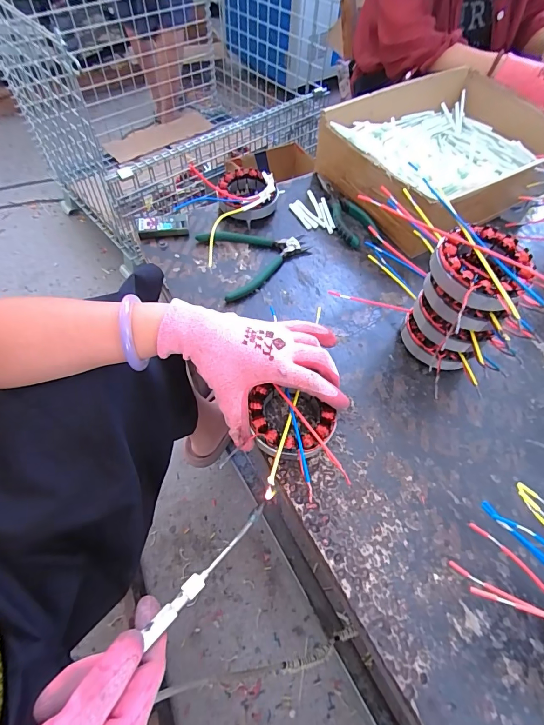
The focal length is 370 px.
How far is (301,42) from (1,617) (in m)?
1.506

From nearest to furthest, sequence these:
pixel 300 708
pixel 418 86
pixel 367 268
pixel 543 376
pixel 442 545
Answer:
pixel 442 545 → pixel 543 376 → pixel 367 268 → pixel 418 86 → pixel 300 708

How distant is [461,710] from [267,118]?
1.297m

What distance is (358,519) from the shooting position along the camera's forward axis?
0.334 m

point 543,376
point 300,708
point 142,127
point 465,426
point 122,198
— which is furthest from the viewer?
point 142,127

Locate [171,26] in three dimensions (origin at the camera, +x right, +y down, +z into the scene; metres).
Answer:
(-0.354, -1.186, 1.307)

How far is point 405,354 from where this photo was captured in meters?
0.434

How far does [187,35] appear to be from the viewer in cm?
134.7

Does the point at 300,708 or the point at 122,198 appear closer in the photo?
the point at 300,708

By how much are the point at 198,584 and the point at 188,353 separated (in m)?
0.183

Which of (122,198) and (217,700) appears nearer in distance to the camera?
(217,700)

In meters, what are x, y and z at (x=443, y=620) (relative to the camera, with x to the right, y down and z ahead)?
(0.137, 0.207, 0.297)

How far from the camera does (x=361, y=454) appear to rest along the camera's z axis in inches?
14.47

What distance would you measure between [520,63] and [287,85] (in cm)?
84.0

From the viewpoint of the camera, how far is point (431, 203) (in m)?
0.443

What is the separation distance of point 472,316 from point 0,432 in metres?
0.455

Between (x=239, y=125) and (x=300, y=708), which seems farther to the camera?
(x=239, y=125)

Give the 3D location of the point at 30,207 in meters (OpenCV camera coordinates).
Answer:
(-0.904, -0.581, 1.389)

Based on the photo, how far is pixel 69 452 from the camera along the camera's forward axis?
0.363 m

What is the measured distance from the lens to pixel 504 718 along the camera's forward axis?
0.267 m

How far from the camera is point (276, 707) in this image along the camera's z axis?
2.214ft

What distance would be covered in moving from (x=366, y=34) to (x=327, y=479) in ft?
3.638

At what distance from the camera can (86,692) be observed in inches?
8.32
